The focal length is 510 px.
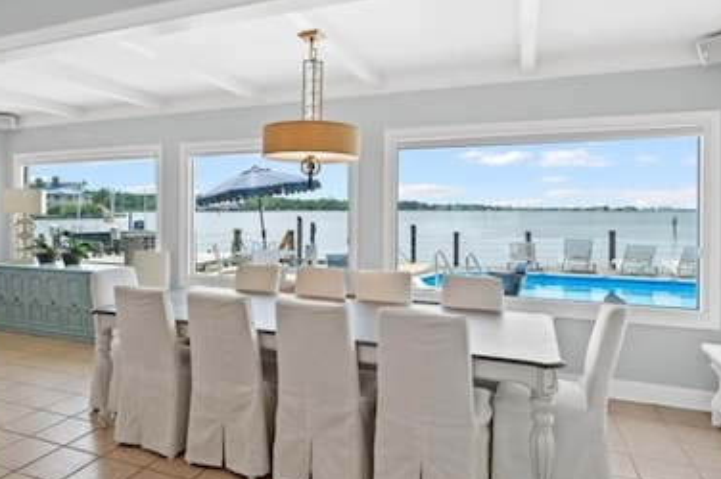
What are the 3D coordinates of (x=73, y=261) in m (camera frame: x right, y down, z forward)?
(-3.44, 0.25, 5.75)

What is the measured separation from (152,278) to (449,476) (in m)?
3.57

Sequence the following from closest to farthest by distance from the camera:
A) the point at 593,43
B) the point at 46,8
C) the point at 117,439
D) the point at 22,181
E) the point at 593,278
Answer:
the point at 46,8
the point at 117,439
the point at 593,43
the point at 593,278
the point at 22,181

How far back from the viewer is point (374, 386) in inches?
111

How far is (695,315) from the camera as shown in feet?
13.3

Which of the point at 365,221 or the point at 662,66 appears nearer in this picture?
the point at 662,66

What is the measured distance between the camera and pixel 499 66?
14.1 feet

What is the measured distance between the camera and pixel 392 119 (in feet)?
15.4

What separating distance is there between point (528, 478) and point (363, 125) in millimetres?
3182

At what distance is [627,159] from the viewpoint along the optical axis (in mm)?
4294

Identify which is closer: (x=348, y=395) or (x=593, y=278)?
(x=348, y=395)

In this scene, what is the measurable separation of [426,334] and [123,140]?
16.0 feet

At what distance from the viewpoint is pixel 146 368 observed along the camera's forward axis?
9.85 feet

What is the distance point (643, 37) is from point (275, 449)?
3649 millimetres

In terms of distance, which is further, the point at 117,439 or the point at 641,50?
the point at 641,50

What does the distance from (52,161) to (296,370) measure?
207 inches

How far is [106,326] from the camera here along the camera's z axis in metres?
3.33

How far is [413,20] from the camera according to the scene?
3280 mm

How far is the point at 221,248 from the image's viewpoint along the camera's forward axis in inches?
223

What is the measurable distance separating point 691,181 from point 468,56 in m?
1.95

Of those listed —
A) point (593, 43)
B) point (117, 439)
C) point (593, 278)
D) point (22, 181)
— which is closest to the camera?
point (117, 439)

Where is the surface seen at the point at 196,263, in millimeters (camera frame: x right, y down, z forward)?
(-1892, 258, 5630)

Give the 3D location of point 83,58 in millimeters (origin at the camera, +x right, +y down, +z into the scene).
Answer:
(-2246, -1465, 3794)
